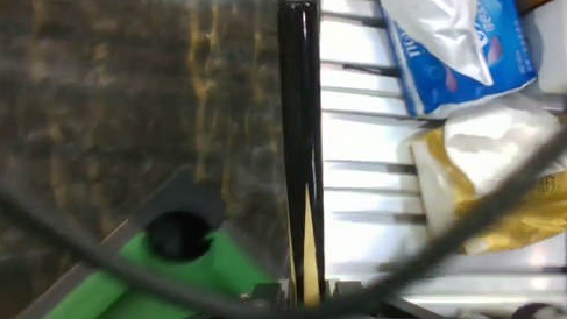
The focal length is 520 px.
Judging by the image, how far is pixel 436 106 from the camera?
1.292 ft

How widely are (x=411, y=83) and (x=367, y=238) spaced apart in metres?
0.125

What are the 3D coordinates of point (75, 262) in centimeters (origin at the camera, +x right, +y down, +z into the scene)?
(-13.3, 6.6, 35.0)

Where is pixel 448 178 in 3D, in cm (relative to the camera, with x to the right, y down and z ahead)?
(12.1, 1.4, 38.0)

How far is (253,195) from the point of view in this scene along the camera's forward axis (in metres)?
0.381

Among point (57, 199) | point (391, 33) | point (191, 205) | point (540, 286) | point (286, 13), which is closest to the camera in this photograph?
point (286, 13)

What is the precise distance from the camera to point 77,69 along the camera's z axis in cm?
35.9

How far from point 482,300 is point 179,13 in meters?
0.324

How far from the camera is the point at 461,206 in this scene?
370 mm

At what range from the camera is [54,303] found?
0.280 metres

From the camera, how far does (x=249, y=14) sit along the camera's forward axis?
1.281ft

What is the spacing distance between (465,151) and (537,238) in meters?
0.100

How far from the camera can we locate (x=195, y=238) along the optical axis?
12.36 inches

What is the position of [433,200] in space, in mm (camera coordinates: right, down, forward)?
(115, 32, 396)

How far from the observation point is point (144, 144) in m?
0.366

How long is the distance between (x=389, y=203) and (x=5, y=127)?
0.271 metres

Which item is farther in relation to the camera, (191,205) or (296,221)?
(191,205)

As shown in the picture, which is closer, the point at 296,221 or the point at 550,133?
the point at 296,221

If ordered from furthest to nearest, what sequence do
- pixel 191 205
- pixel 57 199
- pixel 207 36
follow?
pixel 207 36 > pixel 57 199 > pixel 191 205

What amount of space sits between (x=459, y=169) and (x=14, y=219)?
29.8 cm

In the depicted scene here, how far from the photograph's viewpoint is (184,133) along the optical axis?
0.373 m

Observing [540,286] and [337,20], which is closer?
[337,20]

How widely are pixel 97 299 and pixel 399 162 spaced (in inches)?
9.42
